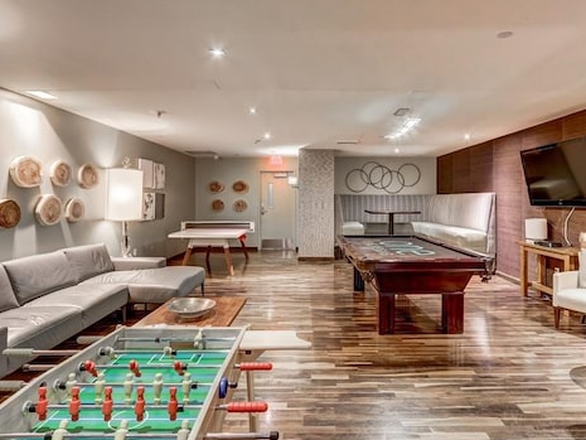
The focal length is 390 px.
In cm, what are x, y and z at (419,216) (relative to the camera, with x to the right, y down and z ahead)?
(328, -11, 989)

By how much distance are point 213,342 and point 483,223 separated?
617cm

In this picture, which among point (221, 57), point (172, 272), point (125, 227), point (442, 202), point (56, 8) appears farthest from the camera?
point (442, 202)

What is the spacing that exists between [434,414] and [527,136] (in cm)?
484

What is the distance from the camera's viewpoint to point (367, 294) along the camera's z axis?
5637mm

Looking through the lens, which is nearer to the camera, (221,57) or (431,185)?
(221,57)

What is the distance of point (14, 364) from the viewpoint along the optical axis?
8.98ft

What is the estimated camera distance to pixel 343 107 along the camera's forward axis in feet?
14.8

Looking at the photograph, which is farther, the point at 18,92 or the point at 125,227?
the point at 125,227

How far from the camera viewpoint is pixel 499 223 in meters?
6.56

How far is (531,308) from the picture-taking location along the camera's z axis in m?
4.83

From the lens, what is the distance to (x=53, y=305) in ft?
11.7

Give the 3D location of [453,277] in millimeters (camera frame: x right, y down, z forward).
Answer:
(1599, 574, 3815)

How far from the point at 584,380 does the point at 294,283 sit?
4.13 metres

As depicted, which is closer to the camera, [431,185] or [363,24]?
[363,24]

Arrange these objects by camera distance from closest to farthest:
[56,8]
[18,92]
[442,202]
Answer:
[56,8], [18,92], [442,202]

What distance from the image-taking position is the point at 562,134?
4.92m

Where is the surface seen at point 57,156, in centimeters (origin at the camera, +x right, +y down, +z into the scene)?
(-277, -75, 472)

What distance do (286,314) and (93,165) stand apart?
11.1ft

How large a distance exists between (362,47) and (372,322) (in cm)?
296

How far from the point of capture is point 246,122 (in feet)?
18.1

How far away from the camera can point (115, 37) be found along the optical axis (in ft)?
8.53

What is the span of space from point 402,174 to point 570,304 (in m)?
6.57
